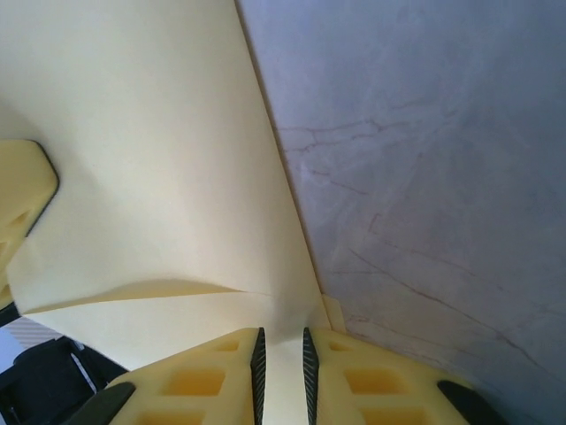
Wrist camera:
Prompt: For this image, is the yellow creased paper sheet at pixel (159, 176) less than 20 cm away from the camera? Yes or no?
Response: yes

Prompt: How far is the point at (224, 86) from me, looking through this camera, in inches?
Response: 2.7 in

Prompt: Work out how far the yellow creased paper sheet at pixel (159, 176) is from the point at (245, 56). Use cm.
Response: 5.2 cm

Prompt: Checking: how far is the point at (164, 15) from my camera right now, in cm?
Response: 7.0 cm

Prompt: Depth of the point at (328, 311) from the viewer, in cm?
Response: 8.5 cm

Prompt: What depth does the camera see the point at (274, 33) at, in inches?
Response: 2.2 in

